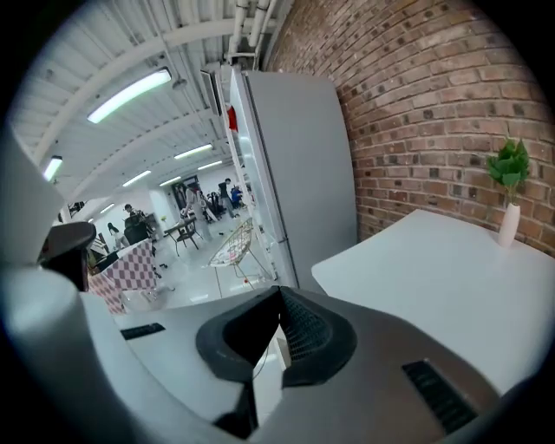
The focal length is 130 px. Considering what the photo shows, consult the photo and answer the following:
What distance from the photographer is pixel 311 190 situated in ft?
2.025

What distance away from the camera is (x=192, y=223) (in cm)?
297.5

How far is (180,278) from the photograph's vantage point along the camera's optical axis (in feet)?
5.602

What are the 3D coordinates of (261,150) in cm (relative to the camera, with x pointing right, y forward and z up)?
(-7.1, 49.8, 29.9)

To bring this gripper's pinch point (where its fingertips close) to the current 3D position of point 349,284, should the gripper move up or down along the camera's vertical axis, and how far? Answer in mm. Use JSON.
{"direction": "down", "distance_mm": 79}

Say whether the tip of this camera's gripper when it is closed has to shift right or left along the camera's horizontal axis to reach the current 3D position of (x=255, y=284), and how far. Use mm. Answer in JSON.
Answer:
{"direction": "left", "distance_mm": 243}

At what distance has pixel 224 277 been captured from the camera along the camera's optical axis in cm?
154.4

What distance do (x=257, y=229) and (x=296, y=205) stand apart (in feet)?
1.978

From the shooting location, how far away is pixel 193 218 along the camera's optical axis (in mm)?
2772

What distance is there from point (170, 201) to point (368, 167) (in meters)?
4.842

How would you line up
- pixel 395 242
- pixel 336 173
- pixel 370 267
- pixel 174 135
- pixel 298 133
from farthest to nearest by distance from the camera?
pixel 174 135 > pixel 336 173 > pixel 298 133 > pixel 395 242 > pixel 370 267

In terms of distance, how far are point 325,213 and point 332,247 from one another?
0.749ft

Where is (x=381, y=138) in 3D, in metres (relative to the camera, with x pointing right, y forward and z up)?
(0.512, 0.485, 0.422)

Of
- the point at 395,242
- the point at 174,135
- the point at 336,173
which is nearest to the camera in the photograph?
the point at 395,242

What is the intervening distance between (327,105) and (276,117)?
31.7 cm

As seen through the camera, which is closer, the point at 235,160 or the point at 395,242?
the point at 395,242

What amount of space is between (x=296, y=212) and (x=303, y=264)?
0.993 ft

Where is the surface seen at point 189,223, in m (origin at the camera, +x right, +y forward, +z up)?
(-1.986, 2.591, -0.011)

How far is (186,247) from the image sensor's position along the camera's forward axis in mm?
2868

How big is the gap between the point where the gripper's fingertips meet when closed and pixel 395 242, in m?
0.412

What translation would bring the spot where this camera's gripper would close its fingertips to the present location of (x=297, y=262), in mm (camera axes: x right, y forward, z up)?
(108, 589, -164)

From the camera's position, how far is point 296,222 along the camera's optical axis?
63.3cm

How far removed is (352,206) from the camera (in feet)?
2.410

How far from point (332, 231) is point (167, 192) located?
4.694 m

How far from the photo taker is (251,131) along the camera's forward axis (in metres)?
0.463

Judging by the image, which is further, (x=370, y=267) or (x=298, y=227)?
(x=298, y=227)

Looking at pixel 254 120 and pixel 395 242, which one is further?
pixel 254 120
